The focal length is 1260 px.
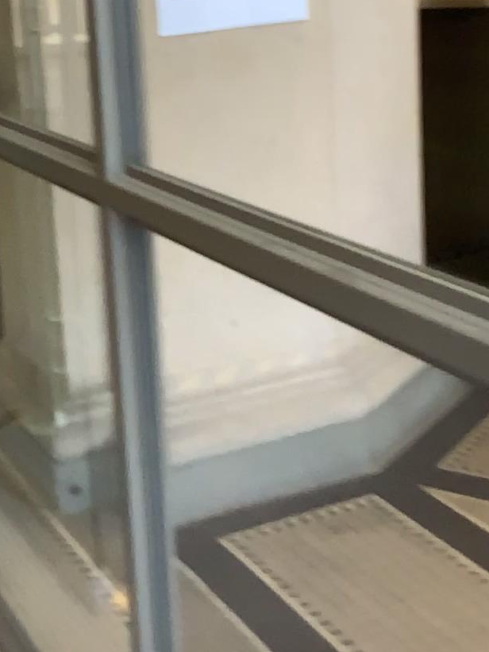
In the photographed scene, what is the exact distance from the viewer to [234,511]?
132 inches

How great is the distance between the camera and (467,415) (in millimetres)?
3825

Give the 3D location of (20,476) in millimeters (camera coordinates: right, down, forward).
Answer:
(-624, 416, 3549)

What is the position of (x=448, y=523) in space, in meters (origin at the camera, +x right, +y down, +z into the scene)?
(0.51, 0.48, 3.31)

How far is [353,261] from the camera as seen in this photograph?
4.06 feet

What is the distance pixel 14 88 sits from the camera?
3281 millimetres

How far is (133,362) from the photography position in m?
1.77

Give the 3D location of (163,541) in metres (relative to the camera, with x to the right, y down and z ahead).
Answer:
(-0.12, 0.30, 1.81)

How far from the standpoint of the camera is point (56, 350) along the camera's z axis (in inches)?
140

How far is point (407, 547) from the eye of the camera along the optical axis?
3.18m

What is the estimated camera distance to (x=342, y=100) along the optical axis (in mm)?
3365

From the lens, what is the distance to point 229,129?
3192mm
